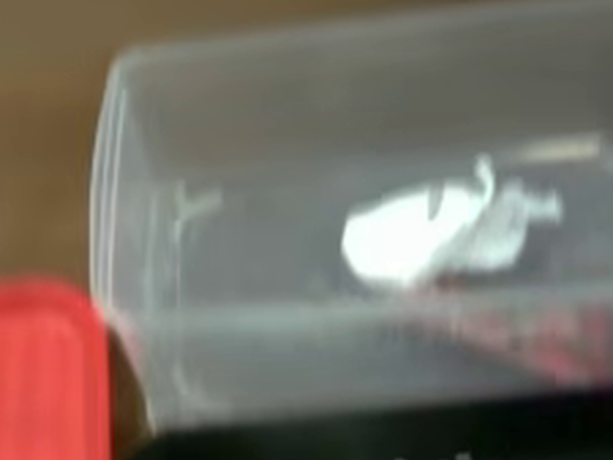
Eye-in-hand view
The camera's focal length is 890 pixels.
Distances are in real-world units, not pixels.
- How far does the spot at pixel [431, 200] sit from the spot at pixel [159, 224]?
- 15.0 cm
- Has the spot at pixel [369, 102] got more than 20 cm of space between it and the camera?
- yes
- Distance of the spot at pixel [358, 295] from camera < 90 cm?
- yes
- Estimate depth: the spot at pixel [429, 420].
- 39.7 cm
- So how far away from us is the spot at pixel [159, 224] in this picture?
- 50.0 cm
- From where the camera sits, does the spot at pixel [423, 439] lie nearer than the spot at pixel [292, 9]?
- yes
